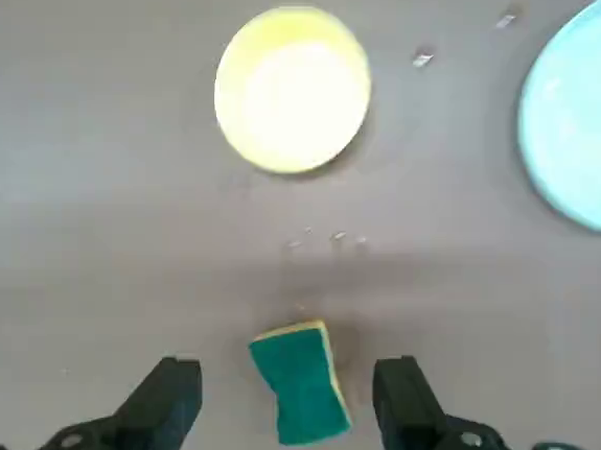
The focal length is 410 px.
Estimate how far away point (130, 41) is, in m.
0.37
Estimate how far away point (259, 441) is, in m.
0.40
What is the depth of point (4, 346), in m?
0.43
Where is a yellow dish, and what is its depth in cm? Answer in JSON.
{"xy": [293, 88], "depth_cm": 34.6}
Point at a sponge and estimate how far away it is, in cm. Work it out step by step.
Location: (299, 382)
Edges: (285, 327), (315, 442)
Apparent size = √((315 − 285)² + (442 − 327)²) = 119 px
Real size ≈ 10.8 cm
Depth = focal length × real size ÷ apparent size = 410 × 10.8 ÷ 119 = 37.2 cm
